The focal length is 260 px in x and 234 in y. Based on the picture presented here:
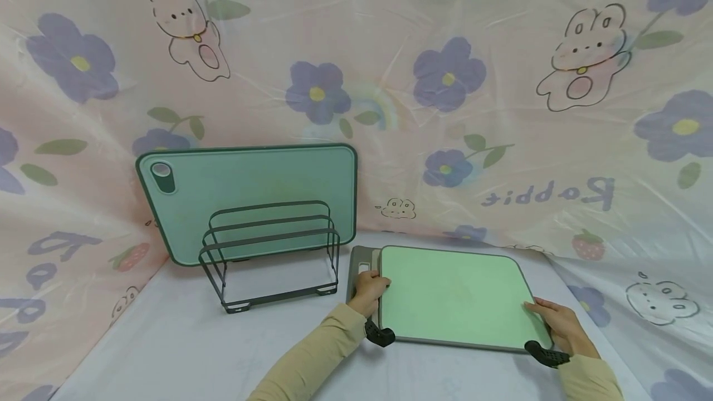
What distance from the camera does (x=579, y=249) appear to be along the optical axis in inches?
23.98

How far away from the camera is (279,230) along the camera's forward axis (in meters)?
0.655

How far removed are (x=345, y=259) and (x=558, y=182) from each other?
1.721 feet

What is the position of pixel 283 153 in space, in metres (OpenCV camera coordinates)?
(-0.141, -0.101, 0.514)

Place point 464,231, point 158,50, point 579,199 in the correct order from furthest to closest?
point 464,231, point 579,199, point 158,50

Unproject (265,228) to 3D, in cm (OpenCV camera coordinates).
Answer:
(-22.1, 7.9, 64.1)

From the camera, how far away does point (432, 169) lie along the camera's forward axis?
1.816 ft

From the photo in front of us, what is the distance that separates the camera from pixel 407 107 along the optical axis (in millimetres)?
463

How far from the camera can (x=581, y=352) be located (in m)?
0.427

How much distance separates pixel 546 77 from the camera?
418 mm

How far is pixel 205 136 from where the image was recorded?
1.806ft

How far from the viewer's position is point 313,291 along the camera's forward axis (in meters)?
0.577

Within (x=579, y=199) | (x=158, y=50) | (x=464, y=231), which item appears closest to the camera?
(x=158, y=50)

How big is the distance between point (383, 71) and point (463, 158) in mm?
249

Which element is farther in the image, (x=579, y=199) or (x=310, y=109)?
(x=579, y=199)

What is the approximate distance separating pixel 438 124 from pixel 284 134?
0.297 m

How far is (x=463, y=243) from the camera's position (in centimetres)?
76.0

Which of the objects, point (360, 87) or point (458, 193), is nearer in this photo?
point (360, 87)

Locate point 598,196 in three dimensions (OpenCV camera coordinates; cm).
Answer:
(50.9, -0.8, 54.3)

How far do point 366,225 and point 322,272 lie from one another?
0.198 metres

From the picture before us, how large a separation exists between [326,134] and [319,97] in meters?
0.082

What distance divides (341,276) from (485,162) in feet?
1.410

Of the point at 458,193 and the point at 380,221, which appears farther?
the point at 380,221
